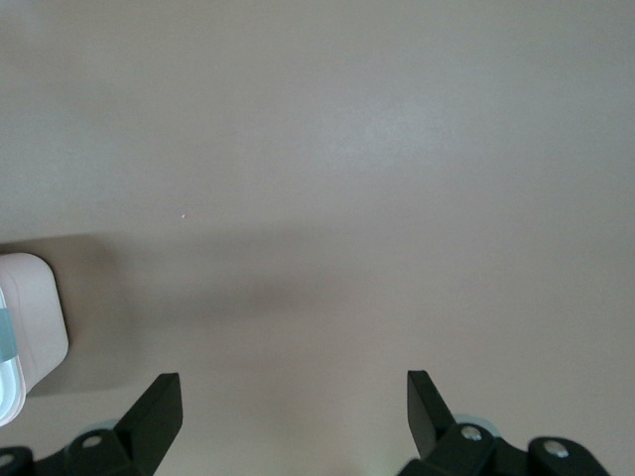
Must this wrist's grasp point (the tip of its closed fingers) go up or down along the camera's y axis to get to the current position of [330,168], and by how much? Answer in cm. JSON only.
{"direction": "up", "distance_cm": 16.8}

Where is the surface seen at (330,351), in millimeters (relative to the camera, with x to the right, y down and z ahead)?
(18, 185, 635)

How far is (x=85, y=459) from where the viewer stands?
98 mm

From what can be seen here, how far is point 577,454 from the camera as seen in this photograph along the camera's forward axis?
9.1cm

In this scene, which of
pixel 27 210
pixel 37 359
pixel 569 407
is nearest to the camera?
pixel 37 359

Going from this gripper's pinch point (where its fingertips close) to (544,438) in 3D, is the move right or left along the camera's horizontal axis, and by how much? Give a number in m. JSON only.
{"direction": "right", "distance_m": 0.075}

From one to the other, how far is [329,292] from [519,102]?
404 mm

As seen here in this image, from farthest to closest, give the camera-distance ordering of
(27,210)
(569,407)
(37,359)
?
(569,407) > (27,210) > (37,359)

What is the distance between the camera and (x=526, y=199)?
58.7cm

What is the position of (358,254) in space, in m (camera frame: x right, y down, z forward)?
(0.061, 0.023, 0.606)

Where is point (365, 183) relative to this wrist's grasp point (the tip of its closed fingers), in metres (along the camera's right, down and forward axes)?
(0.081, -0.145, 0.423)

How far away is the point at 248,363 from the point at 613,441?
2.089ft

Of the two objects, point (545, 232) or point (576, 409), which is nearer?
point (545, 232)

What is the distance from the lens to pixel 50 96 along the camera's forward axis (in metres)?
0.573

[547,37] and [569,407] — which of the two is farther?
[569,407]

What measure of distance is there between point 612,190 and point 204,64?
0.645 m

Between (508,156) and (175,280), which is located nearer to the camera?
(508,156)

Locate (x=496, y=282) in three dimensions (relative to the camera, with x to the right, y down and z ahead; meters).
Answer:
(0.282, 0.068, 0.610)

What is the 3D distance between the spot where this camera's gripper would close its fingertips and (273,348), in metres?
0.491

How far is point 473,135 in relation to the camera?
22.52 inches

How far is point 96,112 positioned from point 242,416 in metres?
0.544

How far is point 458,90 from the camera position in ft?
1.841

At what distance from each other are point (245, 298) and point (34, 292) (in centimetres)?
30.3

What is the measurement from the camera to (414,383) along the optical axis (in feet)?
0.447

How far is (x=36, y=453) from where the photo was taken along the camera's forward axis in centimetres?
67.5

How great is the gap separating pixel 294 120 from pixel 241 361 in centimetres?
39.9

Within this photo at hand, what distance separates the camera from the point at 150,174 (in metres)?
0.591
